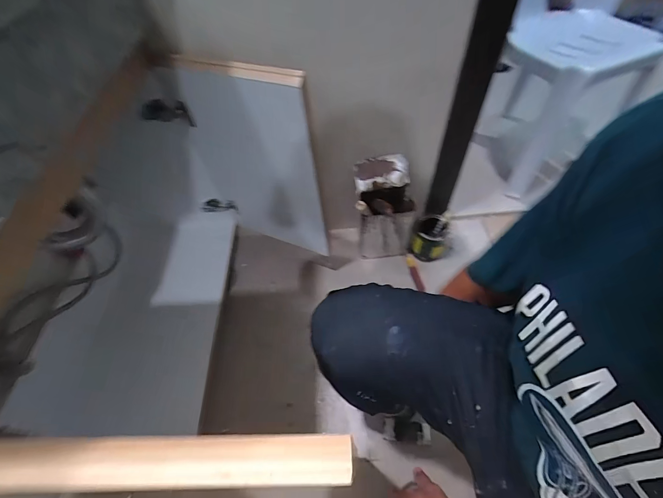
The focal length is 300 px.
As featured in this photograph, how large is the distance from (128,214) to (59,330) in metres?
0.384

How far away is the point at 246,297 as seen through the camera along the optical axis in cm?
98.3

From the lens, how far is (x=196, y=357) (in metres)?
0.791

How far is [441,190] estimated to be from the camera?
0.958 m

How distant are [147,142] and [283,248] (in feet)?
1.665

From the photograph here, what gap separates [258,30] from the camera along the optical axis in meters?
0.605

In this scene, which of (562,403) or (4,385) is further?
(4,385)

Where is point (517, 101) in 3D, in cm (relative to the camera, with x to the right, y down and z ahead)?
(75.1, -59.4, 121.9)

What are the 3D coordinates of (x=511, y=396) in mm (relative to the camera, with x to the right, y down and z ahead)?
(230, 188, 385)

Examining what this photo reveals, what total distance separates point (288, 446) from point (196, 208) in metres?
0.903

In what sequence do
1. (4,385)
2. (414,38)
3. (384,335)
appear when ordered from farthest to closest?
(4,385) > (414,38) > (384,335)

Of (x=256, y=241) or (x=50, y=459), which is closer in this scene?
(x=50, y=459)

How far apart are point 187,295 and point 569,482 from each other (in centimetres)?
107.3

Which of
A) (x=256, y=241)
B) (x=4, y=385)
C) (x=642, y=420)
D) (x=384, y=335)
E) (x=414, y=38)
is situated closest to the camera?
(x=642, y=420)

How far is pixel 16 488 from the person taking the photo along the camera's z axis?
21.3 centimetres

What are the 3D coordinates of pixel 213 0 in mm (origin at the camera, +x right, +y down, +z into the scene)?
(-228, -478, 579)

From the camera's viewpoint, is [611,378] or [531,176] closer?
[611,378]

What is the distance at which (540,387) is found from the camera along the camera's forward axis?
0.950ft

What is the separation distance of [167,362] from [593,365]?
2.758 feet

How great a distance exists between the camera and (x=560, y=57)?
1068 mm

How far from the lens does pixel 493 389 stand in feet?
1.267

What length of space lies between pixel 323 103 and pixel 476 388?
627mm

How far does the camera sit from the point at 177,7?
67.7cm
